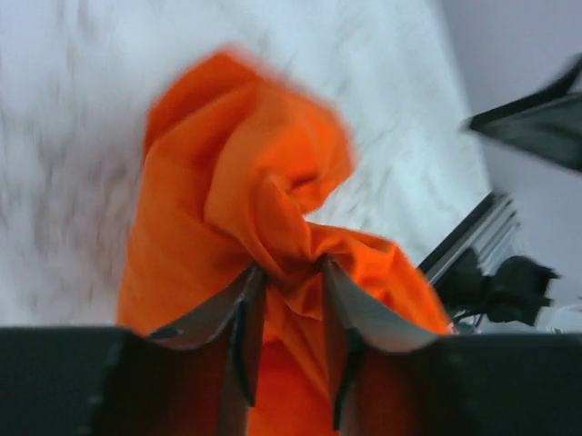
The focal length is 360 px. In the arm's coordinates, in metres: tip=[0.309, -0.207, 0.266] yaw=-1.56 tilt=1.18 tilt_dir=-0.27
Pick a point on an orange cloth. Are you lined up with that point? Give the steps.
Orange cloth: at (227, 203)
Where the gripper would land if it went straight down: (292, 264)
Offset right in the picture ≈ -0.023 m
Offset up in the picture ≈ 0.027 m
Picture right, in the arm's axes = (cos(yaw), sin(yaw)) = (cos(-1.56), sin(-1.56)) = (0.011, -1.000)
Picture up, in the arm's axes = (-sin(yaw), cos(yaw)) = (1.000, 0.011)
Move = offset right × picture right + offset up × picture up = -0.023 × (0.011, -1.000) + 0.027 × (1.000, 0.011) = (0.027, 0.023) m
New position = tip + move = (0.309, -0.207) + (0.027, 0.023) = (0.336, -0.184) m
Distance to move = √(0.027² + 0.023²) = 0.035 m
Lined up (within 0.02 m)? 0.035 ≥ 0.02, so no
